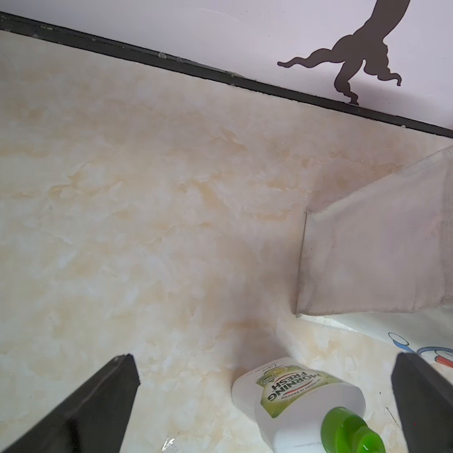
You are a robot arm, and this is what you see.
Operator: How much must you move, and which ways, to put your fingers on the green cap?
A) right 0.057 m; down 0.115 m; forward 0.034 m B) left 0.057 m; up 0.115 m; forward 0.034 m C) right 0.057 m; up 0.115 m; forward 0.034 m D) left 0.057 m; down 0.115 m; forward 0.034 m
Robot: A
Operator: How much must you move, and which ways, to put your fingers on the white bottle?
A) left 0.034 m; down 0.138 m; forward 0.068 m B) right 0.034 m; up 0.138 m; forward 0.068 m C) right 0.034 m; down 0.138 m; forward 0.068 m D) left 0.034 m; up 0.138 m; forward 0.068 m
Robot: C
Operator: Question for the scene: gripper goes 0.06 m ahead in its facing direction — is the bag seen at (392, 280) still beyond it?
A) No B) Yes
Robot: B
